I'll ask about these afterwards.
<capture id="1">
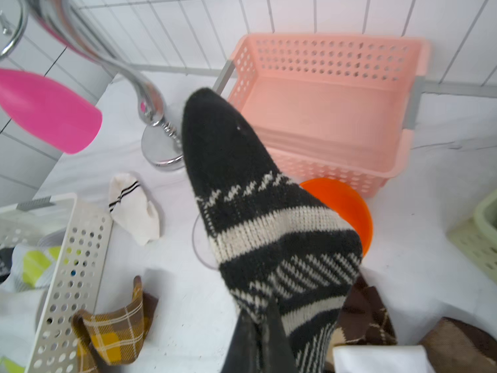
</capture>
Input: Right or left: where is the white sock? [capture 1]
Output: left
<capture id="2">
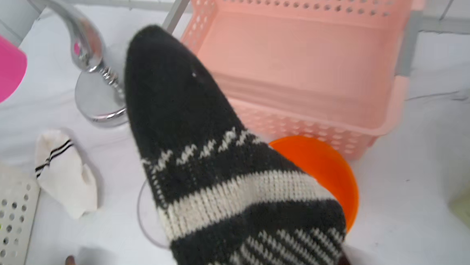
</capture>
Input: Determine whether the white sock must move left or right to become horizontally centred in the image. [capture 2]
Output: right
